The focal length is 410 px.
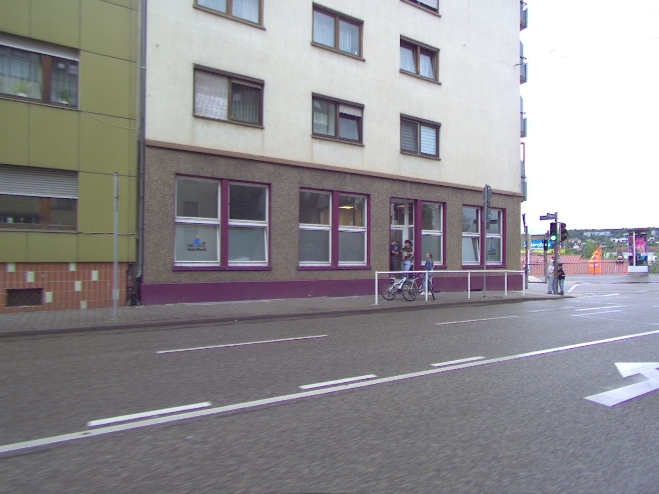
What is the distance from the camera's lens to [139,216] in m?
11.2

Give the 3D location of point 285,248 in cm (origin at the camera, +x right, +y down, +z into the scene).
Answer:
(-148, 4, 1348)

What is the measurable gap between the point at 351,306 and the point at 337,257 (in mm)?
3205

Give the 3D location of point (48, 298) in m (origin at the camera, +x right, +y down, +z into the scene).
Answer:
(-7.06, 1.24, 10.06)

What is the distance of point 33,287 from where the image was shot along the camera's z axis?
32.7ft

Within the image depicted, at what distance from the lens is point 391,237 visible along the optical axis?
16210 mm

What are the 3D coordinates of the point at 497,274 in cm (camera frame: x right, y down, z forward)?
(792, 124, 1925)

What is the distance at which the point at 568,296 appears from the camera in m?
16.4

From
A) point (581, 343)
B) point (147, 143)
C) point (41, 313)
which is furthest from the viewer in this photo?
point (147, 143)

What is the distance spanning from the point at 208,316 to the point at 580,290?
18.0 metres

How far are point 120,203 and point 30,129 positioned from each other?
257cm

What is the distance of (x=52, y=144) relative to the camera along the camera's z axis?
1006 centimetres

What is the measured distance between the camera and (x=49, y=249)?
1001 cm

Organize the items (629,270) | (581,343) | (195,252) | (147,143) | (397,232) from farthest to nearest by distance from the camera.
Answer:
(629,270) > (397,232) > (195,252) > (147,143) > (581,343)

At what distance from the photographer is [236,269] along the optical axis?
12.6 meters

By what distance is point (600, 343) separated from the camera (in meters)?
6.82

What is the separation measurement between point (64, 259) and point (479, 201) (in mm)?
16083

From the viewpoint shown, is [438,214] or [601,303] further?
[438,214]

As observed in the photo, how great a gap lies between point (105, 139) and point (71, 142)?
2.62 ft

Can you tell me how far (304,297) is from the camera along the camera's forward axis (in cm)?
1288

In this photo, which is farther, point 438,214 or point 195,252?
point 438,214

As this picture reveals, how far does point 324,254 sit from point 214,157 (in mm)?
4928

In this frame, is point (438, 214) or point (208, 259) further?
point (438, 214)
